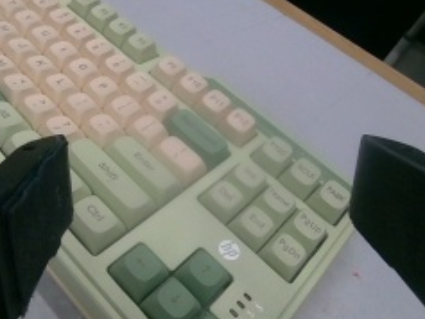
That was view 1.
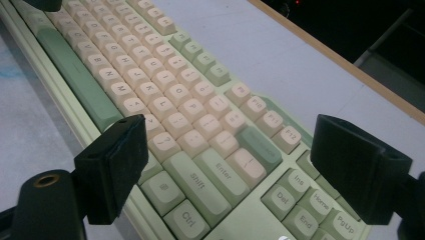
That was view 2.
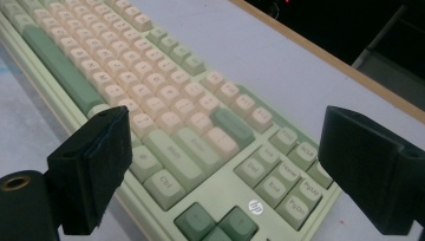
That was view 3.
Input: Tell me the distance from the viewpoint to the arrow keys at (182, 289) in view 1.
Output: 15.4 centimetres.
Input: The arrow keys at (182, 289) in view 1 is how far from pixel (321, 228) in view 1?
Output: 7.8 centimetres.
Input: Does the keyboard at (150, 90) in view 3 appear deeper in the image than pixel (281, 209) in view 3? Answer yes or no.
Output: Yes.
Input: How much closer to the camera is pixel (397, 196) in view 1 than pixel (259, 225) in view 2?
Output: 4.8 centimetres.
